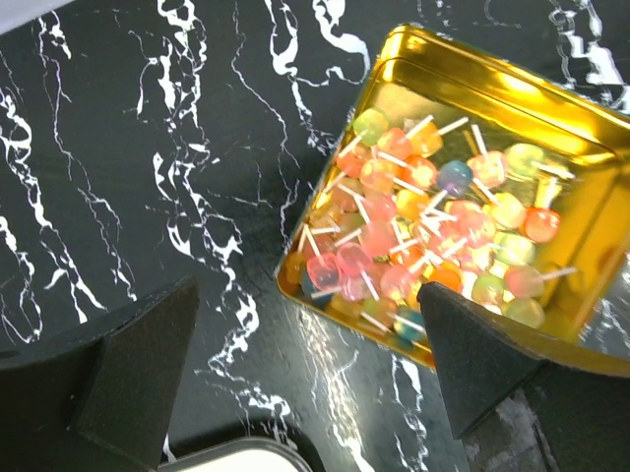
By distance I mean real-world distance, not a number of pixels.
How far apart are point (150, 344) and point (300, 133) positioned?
7.90 inches

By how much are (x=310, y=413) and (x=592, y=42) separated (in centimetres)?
31.7

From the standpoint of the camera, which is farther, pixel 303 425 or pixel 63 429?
pixel 303 425

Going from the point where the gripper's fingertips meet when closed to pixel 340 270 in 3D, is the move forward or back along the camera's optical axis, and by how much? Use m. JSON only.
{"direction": "forward", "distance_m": 0.099}

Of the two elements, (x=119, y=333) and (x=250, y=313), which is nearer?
(x=119, y=333)

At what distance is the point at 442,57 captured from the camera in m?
0.220

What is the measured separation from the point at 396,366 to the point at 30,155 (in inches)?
12.60

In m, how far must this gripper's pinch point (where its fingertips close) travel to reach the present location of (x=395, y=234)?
0.115

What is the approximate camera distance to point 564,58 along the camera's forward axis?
0.812 ft

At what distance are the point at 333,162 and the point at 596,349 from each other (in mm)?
219

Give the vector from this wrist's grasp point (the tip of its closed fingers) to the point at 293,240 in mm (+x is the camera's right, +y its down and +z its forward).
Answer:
(-12, -19, 92)

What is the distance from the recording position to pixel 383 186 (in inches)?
9.79

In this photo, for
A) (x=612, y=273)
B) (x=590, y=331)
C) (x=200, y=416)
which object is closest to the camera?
(x=612, y=273)

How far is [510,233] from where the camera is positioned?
9.75 inches

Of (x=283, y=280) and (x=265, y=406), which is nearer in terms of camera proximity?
(x=283, y=280)

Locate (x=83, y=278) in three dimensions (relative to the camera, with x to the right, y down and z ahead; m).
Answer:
(-0.182, 0.031, 0.296)

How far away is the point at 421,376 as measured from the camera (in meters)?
0.272

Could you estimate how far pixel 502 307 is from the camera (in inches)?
9.91

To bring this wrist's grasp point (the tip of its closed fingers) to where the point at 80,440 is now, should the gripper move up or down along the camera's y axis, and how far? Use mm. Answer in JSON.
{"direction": "down", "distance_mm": 19}

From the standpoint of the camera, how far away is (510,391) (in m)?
0.074

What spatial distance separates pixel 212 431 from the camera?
293 millimetres

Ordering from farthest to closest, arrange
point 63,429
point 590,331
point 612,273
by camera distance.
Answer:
1. point 590,331
2. point 612,273
3. point 63,429

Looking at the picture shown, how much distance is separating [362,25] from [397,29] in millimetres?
60

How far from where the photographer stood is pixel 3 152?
0.971ft

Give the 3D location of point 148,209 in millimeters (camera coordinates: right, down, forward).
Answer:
(-126, -22, 286)

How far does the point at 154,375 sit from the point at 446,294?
0.092 metres

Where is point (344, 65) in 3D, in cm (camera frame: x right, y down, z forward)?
(1.9, -12.0, 26.3)
